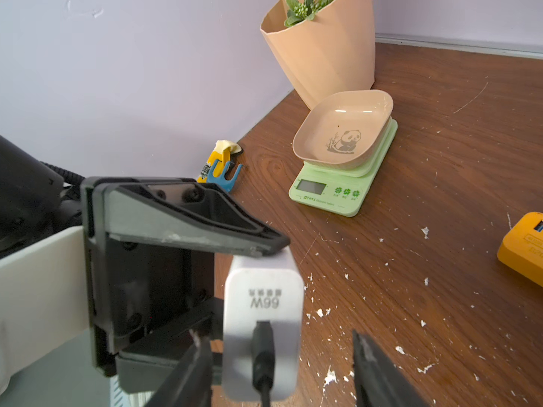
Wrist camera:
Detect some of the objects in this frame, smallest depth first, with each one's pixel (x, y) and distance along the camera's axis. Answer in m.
- green kitchen scale: [343, 192]; 0.384 m
- beige square bowl: [344, 131]; 0.427 m

